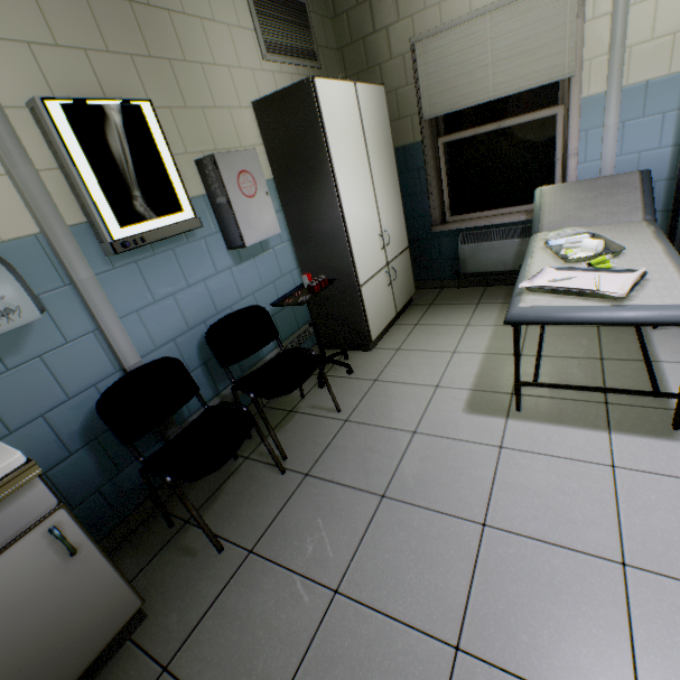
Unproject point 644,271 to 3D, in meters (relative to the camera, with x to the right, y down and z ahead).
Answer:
(1.49, -0.33, 1.73)

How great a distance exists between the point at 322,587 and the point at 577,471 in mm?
1316

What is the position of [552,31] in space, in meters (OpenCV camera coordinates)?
(1.67, -2.42, 2.82)

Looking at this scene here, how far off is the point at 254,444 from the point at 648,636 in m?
2.12

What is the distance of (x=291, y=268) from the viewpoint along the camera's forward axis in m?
3.19

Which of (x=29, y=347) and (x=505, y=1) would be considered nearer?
(x=29, y=347)

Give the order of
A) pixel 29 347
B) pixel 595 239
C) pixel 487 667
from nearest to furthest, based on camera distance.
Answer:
pixel 487 667 < pixel 29 347 < pixel 595 239

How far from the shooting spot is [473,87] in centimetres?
323

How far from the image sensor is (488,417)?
219 cm

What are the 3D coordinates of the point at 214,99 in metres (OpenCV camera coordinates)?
(-0.85, -1.63, 2.46)

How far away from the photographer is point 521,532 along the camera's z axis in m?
1.52

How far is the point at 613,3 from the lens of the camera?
8.54 ft

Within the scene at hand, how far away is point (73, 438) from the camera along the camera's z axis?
5.95 feet

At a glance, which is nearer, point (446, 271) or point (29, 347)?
point (29, 347)

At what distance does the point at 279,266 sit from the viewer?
305 centimetres

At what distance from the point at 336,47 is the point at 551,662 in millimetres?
4789

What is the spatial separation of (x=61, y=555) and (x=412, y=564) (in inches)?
52.7

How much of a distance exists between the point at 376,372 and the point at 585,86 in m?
2.88

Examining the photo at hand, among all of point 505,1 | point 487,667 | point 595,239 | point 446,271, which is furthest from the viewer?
point 446,271

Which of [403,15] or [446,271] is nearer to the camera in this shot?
[403,15]

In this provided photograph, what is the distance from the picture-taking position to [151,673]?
1388 millimetres

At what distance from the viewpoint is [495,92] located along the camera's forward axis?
3164 mm

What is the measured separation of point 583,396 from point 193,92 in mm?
3095
